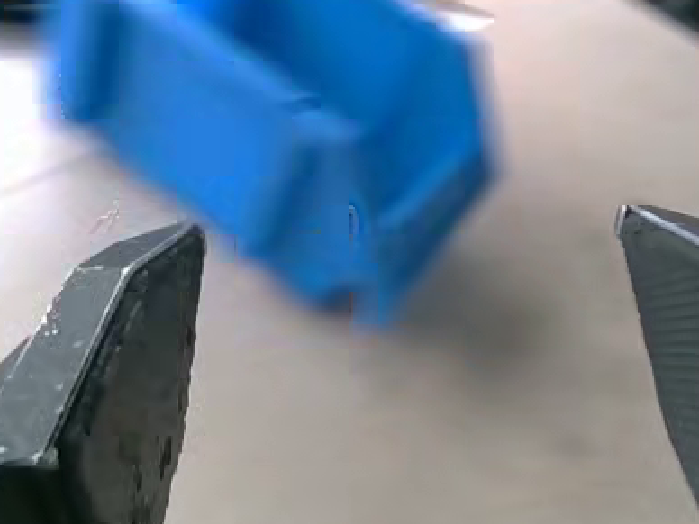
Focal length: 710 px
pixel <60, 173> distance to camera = 25.3 cm
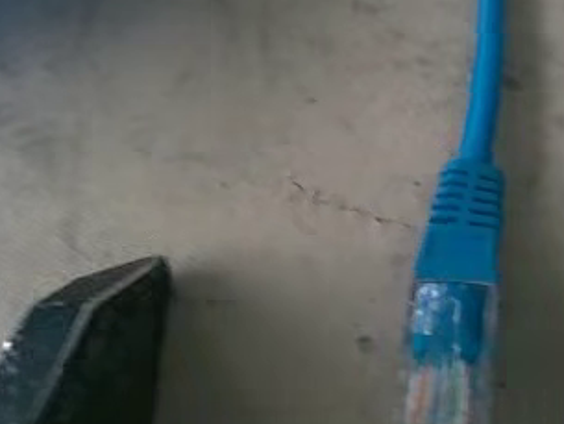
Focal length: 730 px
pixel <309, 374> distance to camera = 9.4 cm
